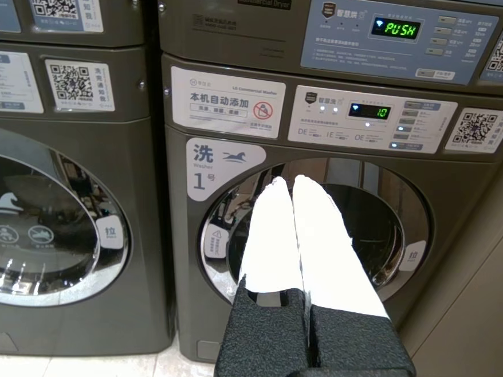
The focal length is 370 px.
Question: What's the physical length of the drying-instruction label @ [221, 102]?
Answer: 19 centimetres

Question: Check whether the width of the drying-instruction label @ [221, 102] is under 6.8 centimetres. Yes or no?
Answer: No

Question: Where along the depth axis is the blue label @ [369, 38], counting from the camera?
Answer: 56 centimetres

